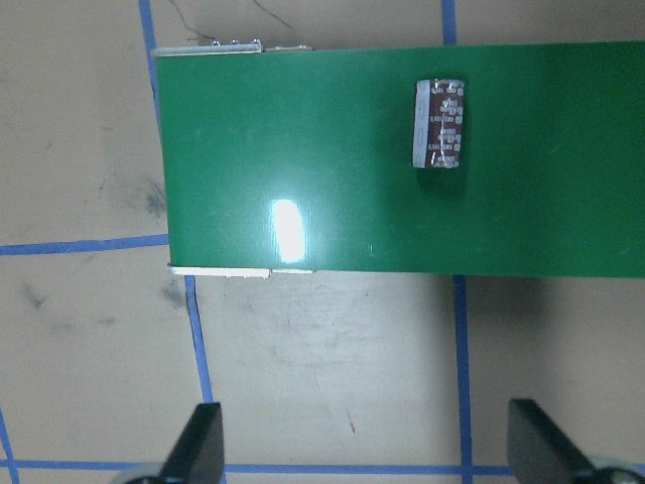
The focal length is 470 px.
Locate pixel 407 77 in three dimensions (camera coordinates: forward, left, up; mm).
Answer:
(304, -53, 107)

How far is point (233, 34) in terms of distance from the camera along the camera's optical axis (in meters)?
0.38

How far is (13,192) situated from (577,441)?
56.2 cm

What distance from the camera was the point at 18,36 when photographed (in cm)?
40.7

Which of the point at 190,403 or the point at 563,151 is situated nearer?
the point at 563,151

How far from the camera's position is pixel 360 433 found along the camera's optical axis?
1.432 ft

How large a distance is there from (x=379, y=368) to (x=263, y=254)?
0.16m

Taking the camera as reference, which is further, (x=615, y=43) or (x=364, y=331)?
(x=364, y=331)

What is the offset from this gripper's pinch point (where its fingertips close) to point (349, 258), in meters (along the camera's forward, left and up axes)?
(0.170, -0.004, 0.046)

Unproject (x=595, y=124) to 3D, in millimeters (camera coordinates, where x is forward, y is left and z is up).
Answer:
(295, -170, 74)

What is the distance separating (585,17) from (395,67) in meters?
0.16

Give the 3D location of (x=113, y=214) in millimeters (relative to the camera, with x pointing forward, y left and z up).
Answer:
(428, 196, 25)

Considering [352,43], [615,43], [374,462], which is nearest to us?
[615,43]

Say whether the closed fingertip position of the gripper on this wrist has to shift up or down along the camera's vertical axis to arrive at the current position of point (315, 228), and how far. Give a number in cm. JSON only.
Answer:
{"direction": "up", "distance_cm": 6.8}

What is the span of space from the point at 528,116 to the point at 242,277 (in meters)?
0.27

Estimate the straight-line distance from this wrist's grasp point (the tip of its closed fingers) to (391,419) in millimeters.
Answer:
293

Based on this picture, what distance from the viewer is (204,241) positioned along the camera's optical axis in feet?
1.13

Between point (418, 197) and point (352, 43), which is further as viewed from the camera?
point (352, 43)

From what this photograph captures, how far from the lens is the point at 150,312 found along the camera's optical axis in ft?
1.45

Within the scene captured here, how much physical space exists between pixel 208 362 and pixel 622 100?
39.3 cm

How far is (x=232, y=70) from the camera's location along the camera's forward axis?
0.32 m

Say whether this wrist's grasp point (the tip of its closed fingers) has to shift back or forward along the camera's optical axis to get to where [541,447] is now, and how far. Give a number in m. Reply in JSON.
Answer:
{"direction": "back", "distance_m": 0.038}

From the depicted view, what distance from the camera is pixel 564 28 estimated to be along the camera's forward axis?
343 millimetres

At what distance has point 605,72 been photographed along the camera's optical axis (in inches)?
11.37

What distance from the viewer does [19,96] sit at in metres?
0.42

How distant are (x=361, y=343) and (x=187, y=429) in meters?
0.30

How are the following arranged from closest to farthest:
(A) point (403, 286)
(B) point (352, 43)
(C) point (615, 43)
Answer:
(C) point (615, 43), (B) point (352, 43), (A) point (403, 286)
